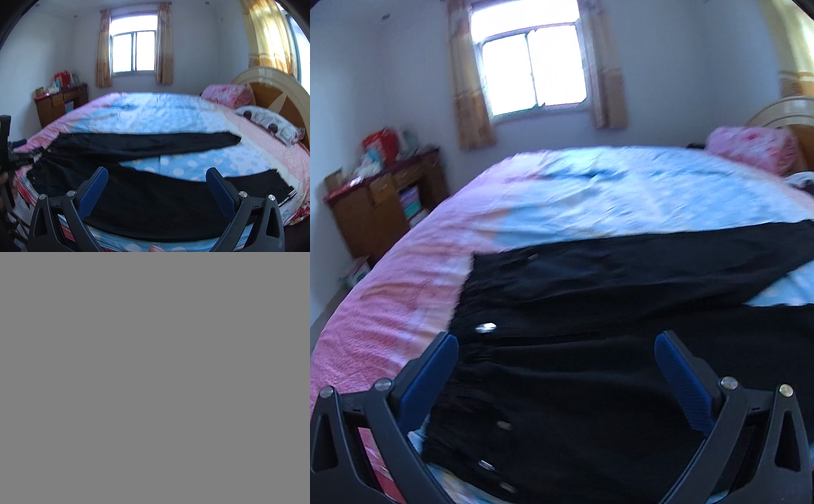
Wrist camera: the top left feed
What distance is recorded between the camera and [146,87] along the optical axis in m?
2.307

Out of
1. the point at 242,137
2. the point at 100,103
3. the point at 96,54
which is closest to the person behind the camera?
the point at 242,137

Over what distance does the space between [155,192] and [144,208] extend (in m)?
0.048

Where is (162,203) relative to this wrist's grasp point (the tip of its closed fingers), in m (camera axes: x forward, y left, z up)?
(0.103, -0.012, -0.119)

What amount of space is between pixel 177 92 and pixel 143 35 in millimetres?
1461

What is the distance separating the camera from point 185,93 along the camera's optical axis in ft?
7.520

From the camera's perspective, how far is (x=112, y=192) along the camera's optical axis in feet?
0.835

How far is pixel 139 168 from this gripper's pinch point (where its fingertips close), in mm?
228

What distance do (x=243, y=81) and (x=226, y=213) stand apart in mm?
1737

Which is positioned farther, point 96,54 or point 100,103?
point 96,54

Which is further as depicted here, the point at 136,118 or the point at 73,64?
the point at 73,64

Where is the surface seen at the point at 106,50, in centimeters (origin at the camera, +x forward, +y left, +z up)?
(188.4, 103.7, 173.7)

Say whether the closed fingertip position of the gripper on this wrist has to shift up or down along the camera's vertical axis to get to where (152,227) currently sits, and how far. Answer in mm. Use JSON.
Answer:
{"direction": "down", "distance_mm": 150}

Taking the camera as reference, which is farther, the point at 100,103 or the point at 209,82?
the point at 209,82

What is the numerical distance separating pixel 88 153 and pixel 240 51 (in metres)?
2.043

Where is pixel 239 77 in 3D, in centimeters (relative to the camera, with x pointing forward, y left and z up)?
(121.5, -116.4, 77.5)

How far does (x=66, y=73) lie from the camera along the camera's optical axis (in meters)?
1.816

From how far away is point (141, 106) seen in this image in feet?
3.044

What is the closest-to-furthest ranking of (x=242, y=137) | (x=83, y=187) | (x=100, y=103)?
(x=83, y=187), (x=242, y=137), (x=100, y=103)

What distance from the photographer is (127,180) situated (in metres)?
0.285

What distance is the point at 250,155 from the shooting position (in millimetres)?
339

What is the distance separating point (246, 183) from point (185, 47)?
2497 millimetres

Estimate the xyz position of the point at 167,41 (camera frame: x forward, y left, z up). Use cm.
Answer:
(176.7, -21.3, 174.8)

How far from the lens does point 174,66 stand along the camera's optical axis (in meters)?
2.076

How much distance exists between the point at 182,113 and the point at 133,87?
182.4cm

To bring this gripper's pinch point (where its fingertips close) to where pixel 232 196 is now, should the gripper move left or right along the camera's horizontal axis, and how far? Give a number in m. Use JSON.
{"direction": "right", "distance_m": 0.053}

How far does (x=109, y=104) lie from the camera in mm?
1020
